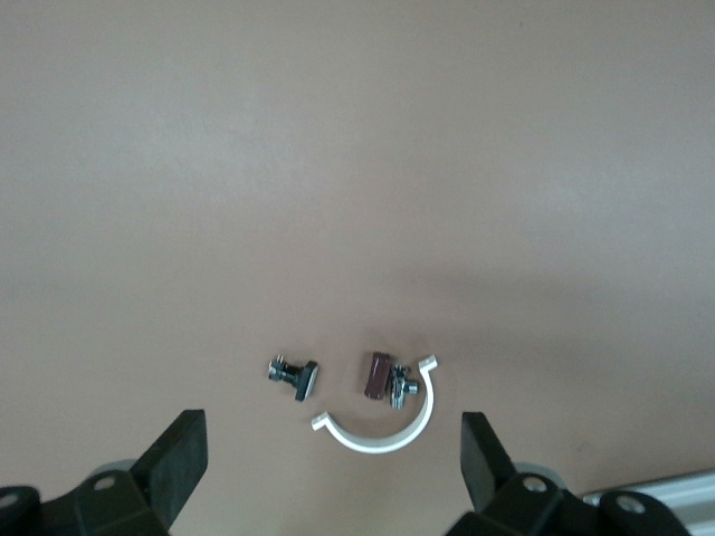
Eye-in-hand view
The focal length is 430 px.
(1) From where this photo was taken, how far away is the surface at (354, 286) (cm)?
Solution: 60 cm or so.
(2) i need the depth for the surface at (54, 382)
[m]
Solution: The camera is 0.62 m from the surface at (54, 382).
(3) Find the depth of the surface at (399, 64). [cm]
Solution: Depth: 56 cm.
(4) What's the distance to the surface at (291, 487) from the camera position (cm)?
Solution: Approximately 65 cm.
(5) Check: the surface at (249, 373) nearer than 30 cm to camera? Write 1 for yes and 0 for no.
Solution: 0
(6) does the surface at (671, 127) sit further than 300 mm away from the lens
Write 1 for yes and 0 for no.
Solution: 1
